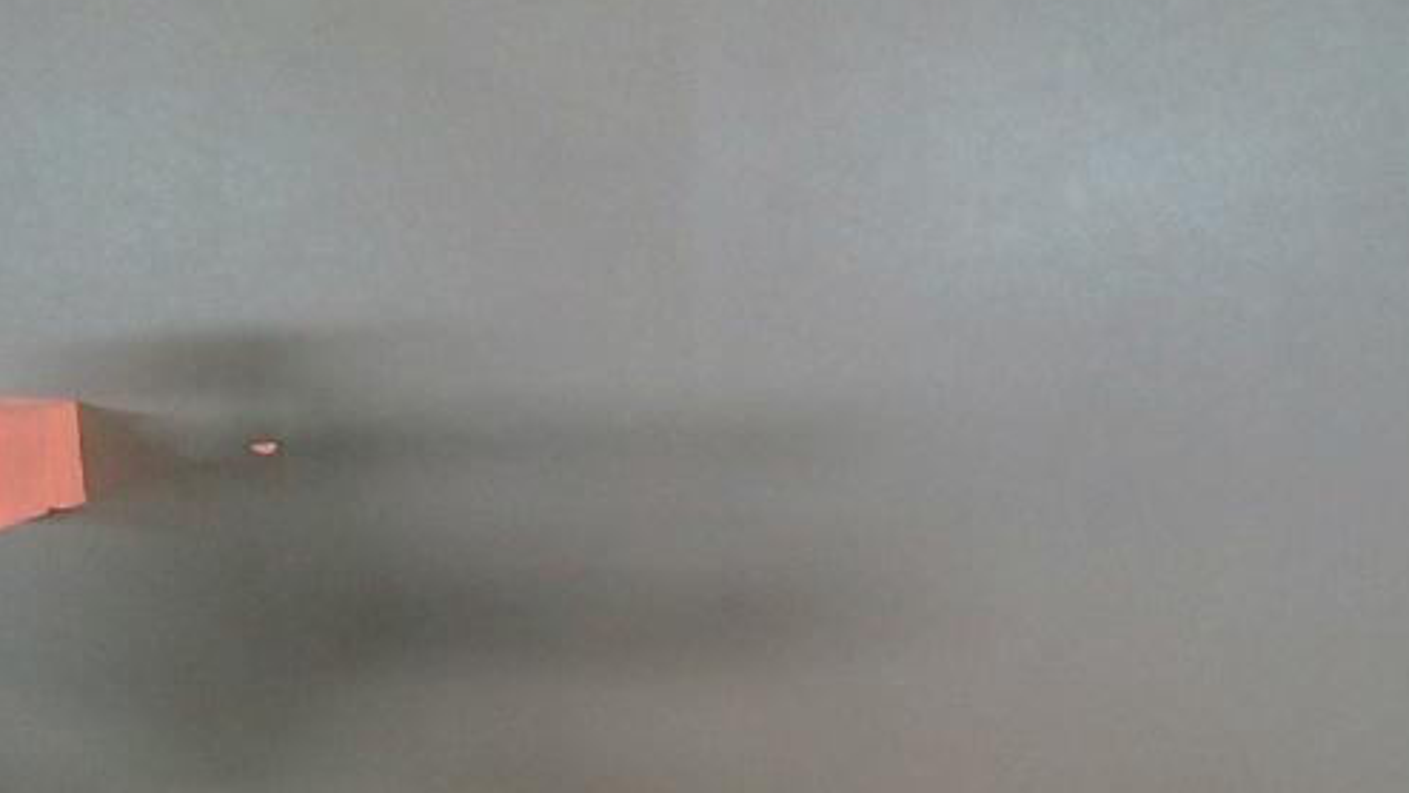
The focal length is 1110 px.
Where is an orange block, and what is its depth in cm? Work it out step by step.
Position in the image: (12, 446)
Opposite edges: (15, 400), (15, 523)
Apparent span = 523 − 400 = 123 px
Actual span ≈ 6.4 cm
Depth = focal length × actual span / apparent span = 1110 × 6.4 / 123 = 57.8 cm
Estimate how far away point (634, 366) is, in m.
0.599
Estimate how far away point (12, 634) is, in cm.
64.6
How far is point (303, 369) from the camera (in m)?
0.606
